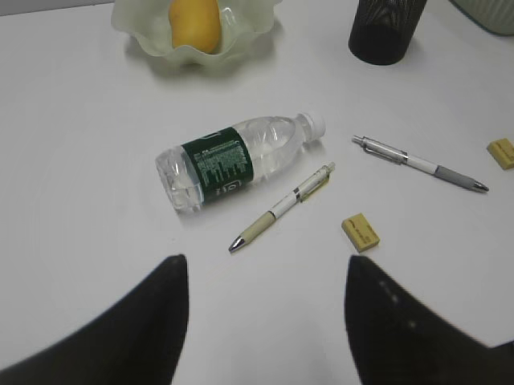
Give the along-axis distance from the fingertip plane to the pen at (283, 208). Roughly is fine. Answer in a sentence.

Moving straight along its axis, the tool tip reaches the level of the pen at (283, 208) after 0.25 m.

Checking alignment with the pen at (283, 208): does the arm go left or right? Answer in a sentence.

To grasp the pen at (283, 208), the jaws have to slide right.

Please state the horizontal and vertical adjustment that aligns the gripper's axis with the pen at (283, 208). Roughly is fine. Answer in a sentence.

To center the pen at (283, 208) on the tool axis, the gripper moves 0.02 m to the right and 0.09 m down.

